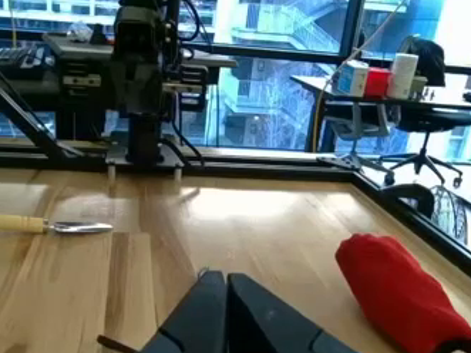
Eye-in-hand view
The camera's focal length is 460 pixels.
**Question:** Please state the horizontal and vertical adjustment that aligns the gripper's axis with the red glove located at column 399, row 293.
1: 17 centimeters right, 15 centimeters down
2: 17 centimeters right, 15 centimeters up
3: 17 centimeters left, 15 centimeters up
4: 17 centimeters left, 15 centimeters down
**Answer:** 1

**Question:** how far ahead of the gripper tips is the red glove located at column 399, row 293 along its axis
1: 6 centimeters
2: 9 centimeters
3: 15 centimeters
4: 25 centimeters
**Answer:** 4

